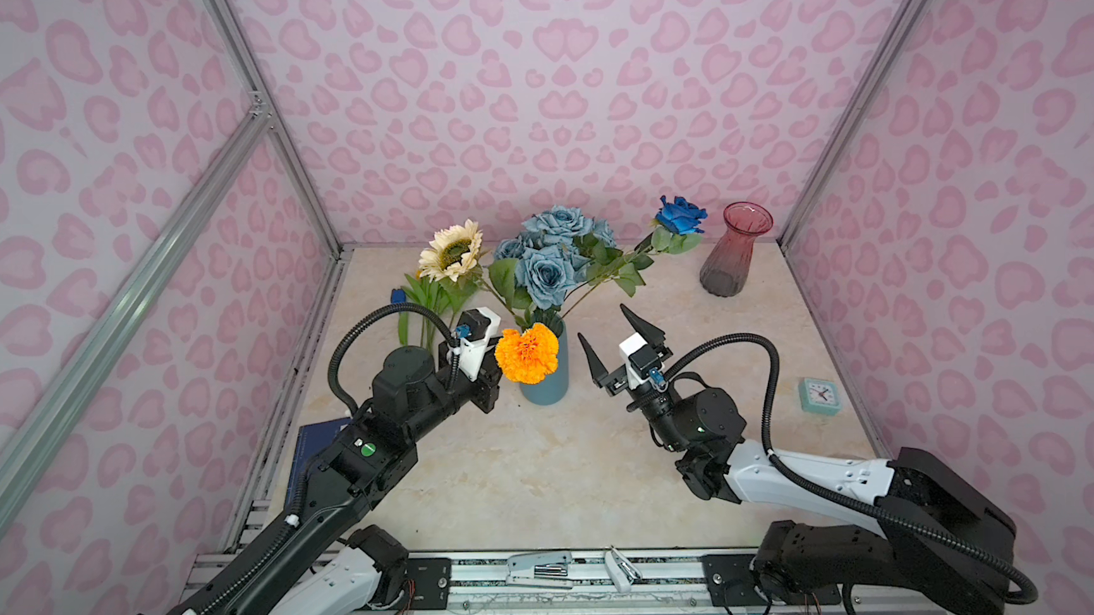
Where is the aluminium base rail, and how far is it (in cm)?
(632, 595), 73.8 cm
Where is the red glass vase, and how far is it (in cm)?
(725, 272), 107.0 cm
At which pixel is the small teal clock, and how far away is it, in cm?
(821, 396), 93.3 cm
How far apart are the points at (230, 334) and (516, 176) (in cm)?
66.5
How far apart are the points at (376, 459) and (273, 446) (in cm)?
54.7
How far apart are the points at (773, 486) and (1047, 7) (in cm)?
74.6
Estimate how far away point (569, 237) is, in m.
0.682
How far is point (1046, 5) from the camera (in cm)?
64.2
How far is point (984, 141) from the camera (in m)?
0.736
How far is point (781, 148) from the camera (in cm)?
106.4
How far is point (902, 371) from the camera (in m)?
0.908
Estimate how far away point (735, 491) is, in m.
0.598
